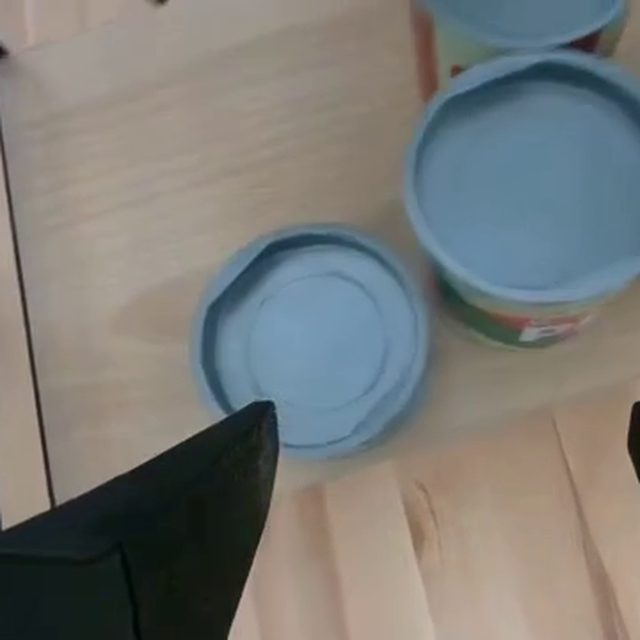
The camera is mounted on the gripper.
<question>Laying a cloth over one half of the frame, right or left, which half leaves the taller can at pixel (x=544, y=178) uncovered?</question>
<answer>Left.</answer>
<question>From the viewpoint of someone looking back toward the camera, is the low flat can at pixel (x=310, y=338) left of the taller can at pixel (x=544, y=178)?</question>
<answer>No.</answer>
